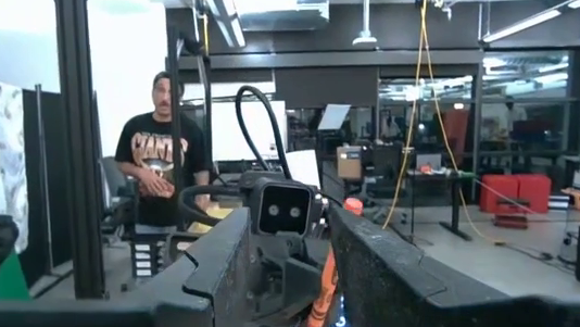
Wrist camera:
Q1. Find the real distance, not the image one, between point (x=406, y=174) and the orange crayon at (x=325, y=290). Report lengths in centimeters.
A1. Approximately 435.0 centimeters

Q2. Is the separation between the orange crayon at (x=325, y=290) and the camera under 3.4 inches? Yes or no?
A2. No

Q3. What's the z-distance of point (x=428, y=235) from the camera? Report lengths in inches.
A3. Approximately 174.8 inches

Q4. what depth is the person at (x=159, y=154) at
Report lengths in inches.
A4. Approximately 74.3 inches

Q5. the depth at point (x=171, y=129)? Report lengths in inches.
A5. Approximately 70.2 inches

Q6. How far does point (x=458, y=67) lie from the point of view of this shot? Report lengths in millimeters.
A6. Approximately 4927 millimeters

